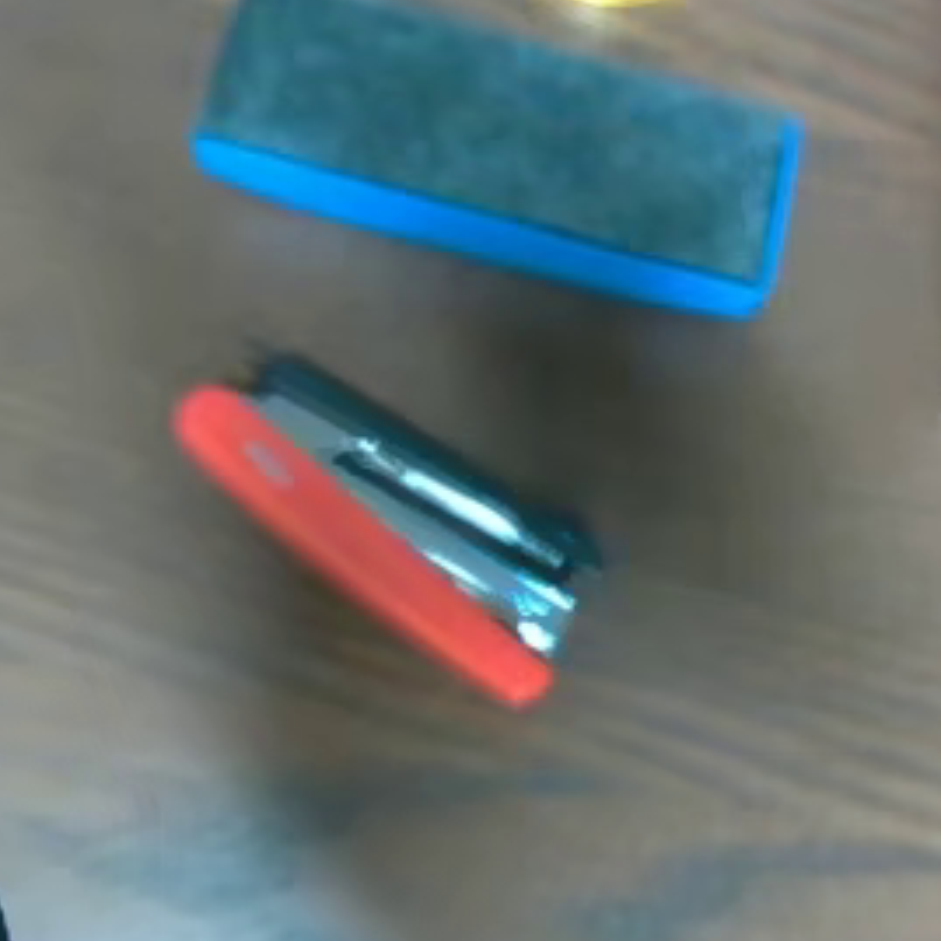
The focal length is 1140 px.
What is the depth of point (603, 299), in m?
0.298
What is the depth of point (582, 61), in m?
0.284
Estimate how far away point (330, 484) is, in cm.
25.5
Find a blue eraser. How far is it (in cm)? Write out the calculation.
Position in the image: (473, 141)
Endpoints: (218, 67), (787, 228)
Apparent size = √((787 - 218)² + (228 - 67)²) = 591 px
Real size ≈ 14.4 cm
Depth = focal length × real size / apparent size = 1140 × 14.4 / 591 = 27.8 cm
